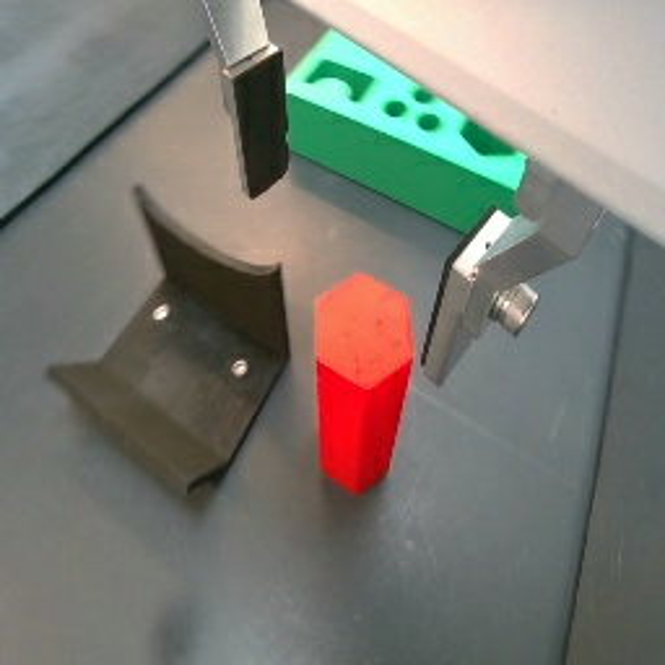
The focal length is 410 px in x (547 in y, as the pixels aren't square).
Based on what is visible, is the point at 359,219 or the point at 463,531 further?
the point at 359,219

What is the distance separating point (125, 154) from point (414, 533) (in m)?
0.386

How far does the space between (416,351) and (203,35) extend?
41.8cm

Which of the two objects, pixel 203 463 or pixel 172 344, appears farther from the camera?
pixel 172 344

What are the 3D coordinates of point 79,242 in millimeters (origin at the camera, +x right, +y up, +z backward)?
(-220, 60, -360)

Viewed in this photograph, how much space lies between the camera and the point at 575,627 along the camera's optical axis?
214 mm

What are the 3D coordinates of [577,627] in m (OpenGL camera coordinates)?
(0.134, -0.118, -0.213)

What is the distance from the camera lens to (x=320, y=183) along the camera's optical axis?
39.0cm

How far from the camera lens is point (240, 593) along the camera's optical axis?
0.762 ft

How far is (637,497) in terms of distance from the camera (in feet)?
0.746

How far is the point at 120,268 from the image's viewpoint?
34.5 centimetres

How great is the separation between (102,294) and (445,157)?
0.293m

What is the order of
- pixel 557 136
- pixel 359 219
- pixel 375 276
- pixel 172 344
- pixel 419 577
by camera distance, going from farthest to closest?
pixel 359 219 > pixel 375 276 > pixel 172 344 > pixel 419 577 > pixel 557 136

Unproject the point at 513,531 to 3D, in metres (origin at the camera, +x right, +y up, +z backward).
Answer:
(0.115, -0.091, -0.245)

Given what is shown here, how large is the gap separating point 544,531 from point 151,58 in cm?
51.5

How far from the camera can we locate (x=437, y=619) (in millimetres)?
225

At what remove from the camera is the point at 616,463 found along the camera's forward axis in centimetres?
24.6

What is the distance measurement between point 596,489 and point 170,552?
26.2cm

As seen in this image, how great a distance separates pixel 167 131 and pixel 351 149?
0.677 feet

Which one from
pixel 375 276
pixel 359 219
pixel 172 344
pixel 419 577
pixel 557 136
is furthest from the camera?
pixel 359 219

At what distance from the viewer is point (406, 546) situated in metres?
0.242

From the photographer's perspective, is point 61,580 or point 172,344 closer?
point 61,580

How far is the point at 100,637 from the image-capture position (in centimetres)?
22.3
